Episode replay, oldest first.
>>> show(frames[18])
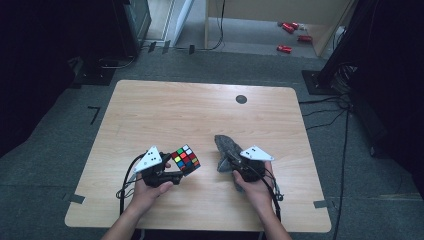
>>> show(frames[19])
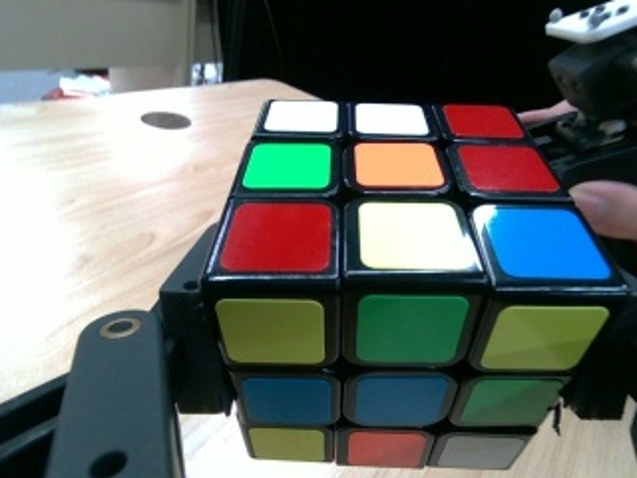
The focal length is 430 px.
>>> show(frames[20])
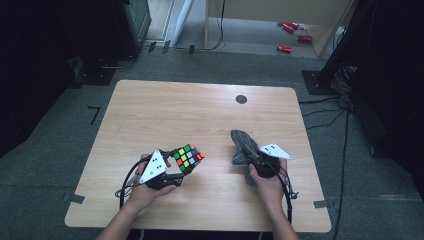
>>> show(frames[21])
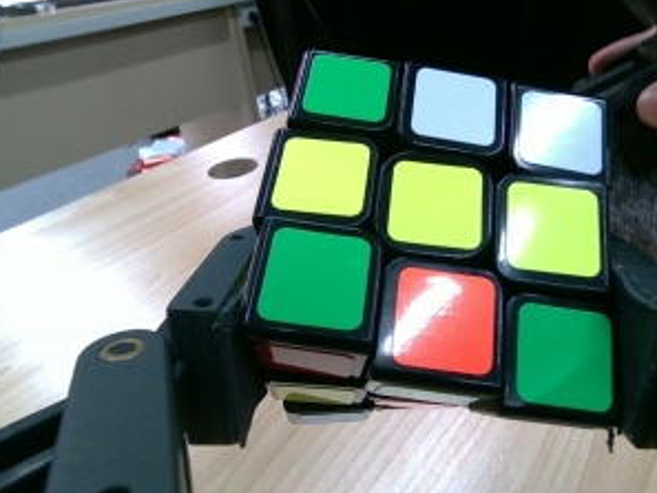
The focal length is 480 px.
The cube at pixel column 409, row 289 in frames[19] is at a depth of 0.064 m.
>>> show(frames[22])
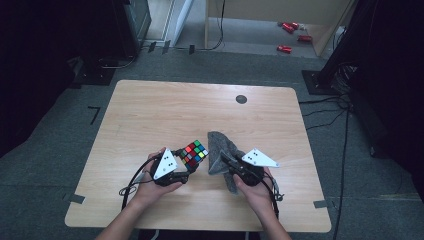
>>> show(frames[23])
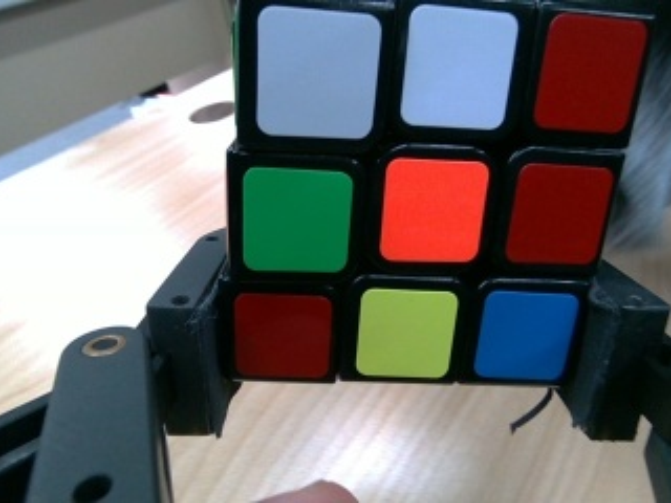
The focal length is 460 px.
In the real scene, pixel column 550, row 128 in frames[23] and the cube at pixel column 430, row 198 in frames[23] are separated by 0.021 m, point to point.
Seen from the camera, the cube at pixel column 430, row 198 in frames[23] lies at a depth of 0.075 m.
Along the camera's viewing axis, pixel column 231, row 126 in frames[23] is 0.402 m out.
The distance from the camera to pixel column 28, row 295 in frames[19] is 0.225 m.
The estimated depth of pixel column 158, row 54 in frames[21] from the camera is 1.620 m.
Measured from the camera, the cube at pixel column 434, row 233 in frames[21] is 0.083 m away.
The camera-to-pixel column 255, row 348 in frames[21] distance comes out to 0.082 m.
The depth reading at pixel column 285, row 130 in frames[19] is 0.094 m.
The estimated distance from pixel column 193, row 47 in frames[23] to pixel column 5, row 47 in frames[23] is 0.634 m.
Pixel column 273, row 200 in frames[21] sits 0.086 m from the camera.
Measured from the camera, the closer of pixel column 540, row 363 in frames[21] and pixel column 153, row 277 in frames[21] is pixel column 540, row 363 in frames[21].
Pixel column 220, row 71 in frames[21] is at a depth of 1.825 m.
